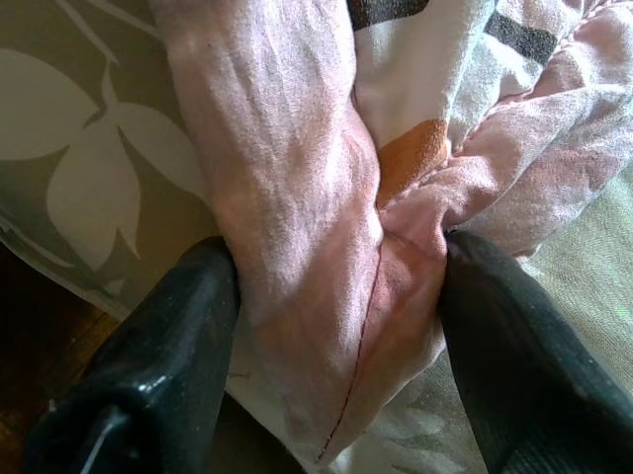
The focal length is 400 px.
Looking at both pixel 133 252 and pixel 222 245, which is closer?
pixel 222 245

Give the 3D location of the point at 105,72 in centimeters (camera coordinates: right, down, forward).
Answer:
(-5.0, -3.9, 9.6)

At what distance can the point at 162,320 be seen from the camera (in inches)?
2.45

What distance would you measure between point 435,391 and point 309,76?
3.33 inches

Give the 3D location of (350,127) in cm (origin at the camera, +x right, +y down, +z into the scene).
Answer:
(0.9, -2.5, 9.3)

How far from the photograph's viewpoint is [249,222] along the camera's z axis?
8.1 centimetres

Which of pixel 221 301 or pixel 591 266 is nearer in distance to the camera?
pixel 221 301

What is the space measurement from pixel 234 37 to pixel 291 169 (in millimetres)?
26

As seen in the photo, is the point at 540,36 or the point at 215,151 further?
the point at 540,36

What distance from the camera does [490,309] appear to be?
0.234ft

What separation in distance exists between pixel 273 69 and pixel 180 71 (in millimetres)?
17

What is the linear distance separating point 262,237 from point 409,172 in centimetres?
3.9

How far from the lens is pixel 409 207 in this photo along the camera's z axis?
9.4cm

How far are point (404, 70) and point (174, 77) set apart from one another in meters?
0.051

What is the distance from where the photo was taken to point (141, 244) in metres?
0.107

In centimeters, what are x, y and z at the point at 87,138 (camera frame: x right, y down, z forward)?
(-5.8, -2.5, 10.3)

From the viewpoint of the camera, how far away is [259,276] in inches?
3.33

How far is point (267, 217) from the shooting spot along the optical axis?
0.081m

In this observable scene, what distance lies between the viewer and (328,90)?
0.082 m

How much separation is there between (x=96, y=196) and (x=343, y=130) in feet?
0.227

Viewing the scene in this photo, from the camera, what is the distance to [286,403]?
9.7 cm
